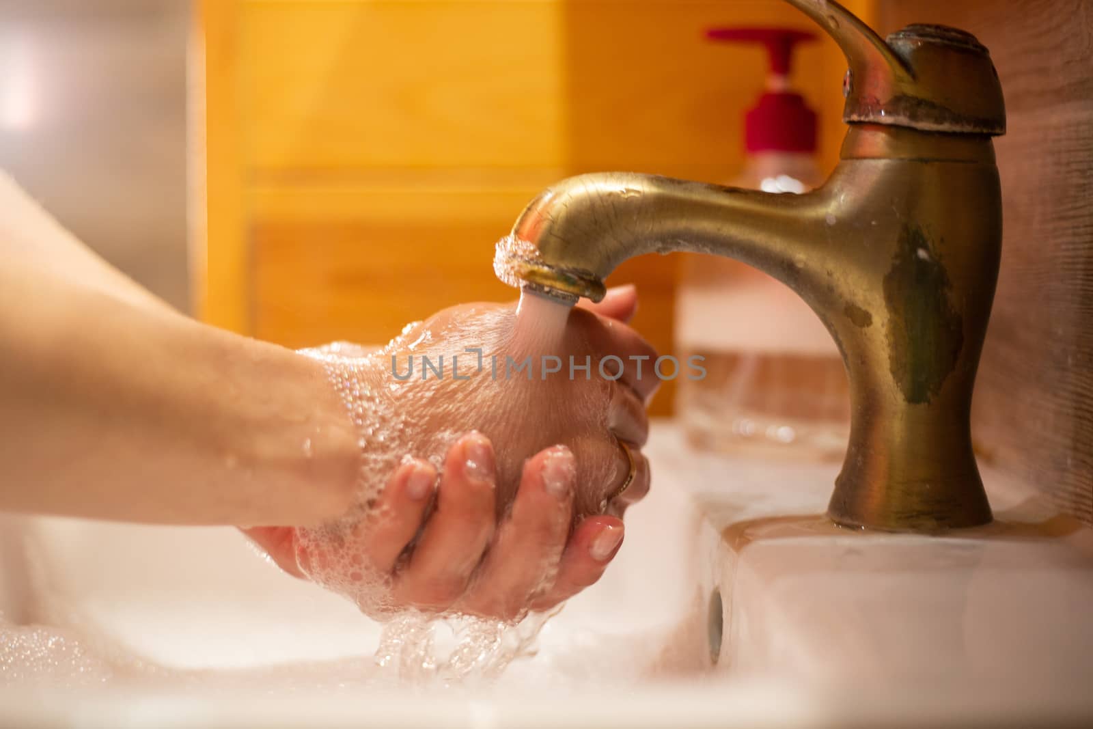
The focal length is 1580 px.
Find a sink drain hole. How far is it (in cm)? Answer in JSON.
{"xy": [715, 625], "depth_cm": 49.2}
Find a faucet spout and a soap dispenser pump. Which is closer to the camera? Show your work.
Faucet spout: pixel (855, 282), depth ≈ 45.7 cm
Soap dispenser pump: pixel (757, 309), depth ≈ 65.9 cm
Depths: 45.7 < 65.9
Closer: faucet spout
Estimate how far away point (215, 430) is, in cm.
43.3
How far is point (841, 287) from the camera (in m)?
0.459
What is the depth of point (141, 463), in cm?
42.2
